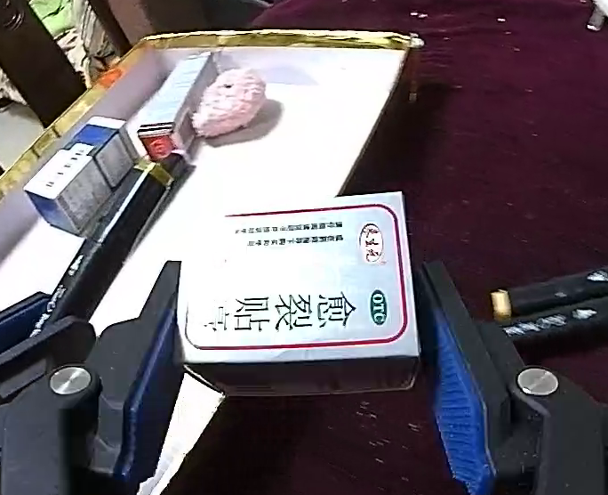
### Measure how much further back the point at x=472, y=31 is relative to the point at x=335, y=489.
It's 178 millimeters deeper.

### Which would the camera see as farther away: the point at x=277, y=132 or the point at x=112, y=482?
The point at x=277, y=132 is the farther one.

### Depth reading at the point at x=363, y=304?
Its depth is about 98 millimeters.

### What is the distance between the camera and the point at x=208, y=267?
About 105 millimeters.

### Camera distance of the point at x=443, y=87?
The depth is 342 millimeters.

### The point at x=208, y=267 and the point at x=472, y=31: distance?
Roughly 349 millimeters in a straight line.

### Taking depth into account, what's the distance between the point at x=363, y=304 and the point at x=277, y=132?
Roughly 265 millimeters in a straight line.

